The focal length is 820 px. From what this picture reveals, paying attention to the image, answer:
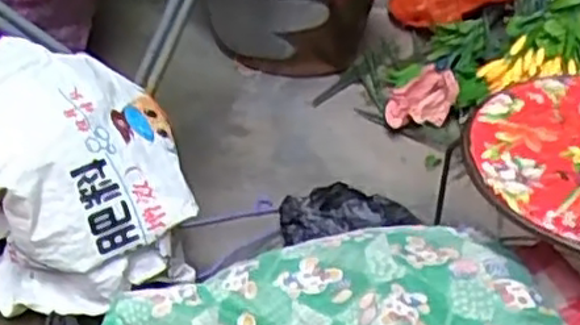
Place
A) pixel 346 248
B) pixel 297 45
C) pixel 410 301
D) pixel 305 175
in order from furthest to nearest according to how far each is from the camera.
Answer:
pixel 297 45, pixel 305 175, pixel 346 248, pixel 410 301

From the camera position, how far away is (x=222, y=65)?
1.460 meters

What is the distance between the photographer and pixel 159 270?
3.091ft

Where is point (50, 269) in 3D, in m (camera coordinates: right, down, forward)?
(-0.266, 0.119, 0.896)

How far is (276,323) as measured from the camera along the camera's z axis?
0.770m

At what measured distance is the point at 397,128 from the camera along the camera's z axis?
1339mm

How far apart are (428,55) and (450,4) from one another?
105 millimetres

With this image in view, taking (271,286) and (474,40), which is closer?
(271,286)

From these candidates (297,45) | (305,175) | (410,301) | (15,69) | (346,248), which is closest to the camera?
(410,301)

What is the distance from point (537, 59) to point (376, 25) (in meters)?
0.315

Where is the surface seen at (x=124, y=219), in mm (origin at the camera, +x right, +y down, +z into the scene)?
(-184, 63, 900)

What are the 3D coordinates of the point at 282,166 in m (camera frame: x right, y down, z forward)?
(-0.013, 0.006, 1.276)

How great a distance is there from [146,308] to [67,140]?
0.217 meters

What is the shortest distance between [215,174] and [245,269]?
435mm

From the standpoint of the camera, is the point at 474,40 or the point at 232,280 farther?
the point at 474,40

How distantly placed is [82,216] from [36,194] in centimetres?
5.7

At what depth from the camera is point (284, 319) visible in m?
0.770

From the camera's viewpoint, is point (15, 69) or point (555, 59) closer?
point (15, 69)

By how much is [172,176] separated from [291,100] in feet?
1.707

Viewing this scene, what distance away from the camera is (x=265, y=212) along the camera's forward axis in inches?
46.34

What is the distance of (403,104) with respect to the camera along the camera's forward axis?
1.357 metres

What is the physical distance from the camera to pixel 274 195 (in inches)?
50.14

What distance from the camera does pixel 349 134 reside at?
52.29 inches
